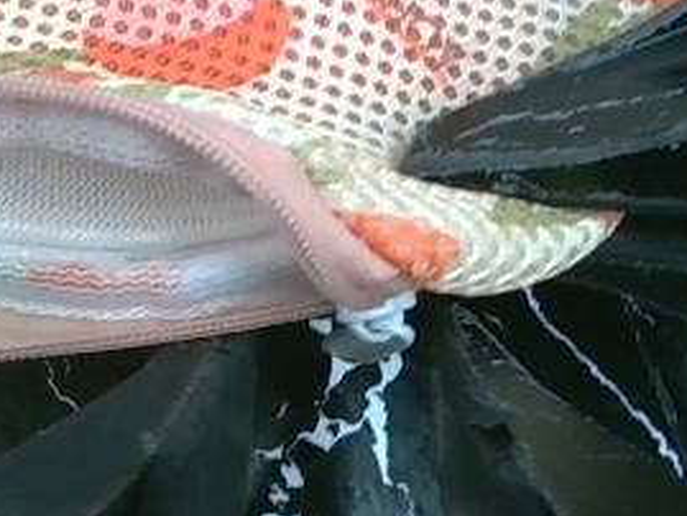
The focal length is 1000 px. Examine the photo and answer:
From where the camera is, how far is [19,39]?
0.14m

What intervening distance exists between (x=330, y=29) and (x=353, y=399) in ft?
0.27

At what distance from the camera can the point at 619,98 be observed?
5.15 inches

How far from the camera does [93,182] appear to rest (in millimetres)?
135

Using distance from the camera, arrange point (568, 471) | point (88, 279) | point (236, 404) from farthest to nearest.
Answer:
point (88, 279) → point (236, 404) → point (568, 471)

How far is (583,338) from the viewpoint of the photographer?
0.690 ft

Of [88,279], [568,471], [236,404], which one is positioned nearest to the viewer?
[568,471]

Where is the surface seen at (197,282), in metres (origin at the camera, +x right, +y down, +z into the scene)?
(-0.020, 0.003, 0.135)

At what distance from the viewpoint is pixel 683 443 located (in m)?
0.21

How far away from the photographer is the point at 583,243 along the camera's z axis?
0.428ft

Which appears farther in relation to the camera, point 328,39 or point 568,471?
point 328,39

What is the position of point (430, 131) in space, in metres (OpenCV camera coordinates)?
(0.012, -0.018, 0.138)

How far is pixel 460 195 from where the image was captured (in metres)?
0.13

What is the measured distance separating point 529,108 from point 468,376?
0.04m

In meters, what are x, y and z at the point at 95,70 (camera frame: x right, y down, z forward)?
(-0.034, -0.026, 0.136)

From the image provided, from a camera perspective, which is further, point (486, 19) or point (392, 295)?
point (486, 19)

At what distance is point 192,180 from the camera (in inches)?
5.22

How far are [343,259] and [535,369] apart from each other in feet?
0.33

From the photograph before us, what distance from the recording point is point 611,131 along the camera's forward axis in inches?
4.94

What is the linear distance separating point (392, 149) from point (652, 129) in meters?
0.04

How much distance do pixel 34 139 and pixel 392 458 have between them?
95mm

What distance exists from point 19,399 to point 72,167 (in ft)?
0.20
